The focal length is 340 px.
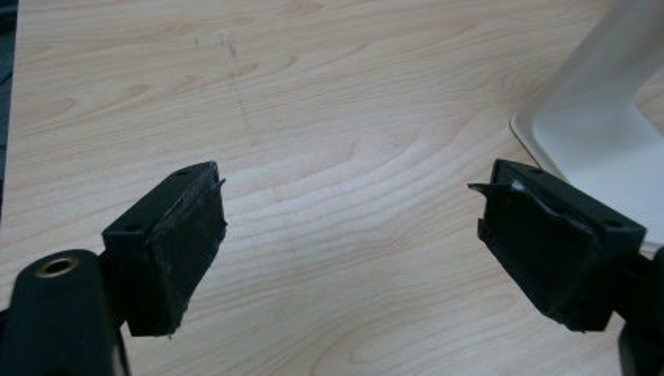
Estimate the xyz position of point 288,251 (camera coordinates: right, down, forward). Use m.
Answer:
(-0.026, 0.038, 0.205)

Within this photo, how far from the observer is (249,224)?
0.211 meters

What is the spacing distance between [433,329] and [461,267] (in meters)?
0.043

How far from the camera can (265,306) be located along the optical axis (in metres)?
0.189

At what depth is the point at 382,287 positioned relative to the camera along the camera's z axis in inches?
7.85

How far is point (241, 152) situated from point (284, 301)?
105 mm

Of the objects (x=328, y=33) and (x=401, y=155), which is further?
(x=328, y=33)

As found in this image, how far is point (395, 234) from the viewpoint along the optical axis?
0.216 meters

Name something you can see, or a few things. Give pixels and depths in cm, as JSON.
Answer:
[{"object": "pale wooden table", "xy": [313, 102], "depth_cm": 26.2}]

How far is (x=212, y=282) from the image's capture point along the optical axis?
19.3 cm

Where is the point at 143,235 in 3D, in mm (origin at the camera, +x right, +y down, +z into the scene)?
(-38, 9, 67)

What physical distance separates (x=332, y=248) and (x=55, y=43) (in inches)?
10.81

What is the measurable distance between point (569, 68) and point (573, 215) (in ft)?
0.622

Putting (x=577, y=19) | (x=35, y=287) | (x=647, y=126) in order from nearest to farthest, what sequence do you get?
(x=35, y=287) → (x=647, y=126) → (x=577, y=19)

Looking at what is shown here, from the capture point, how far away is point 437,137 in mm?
257

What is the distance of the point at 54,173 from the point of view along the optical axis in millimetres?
216

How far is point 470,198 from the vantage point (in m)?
0.233

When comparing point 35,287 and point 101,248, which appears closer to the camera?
point 35,287
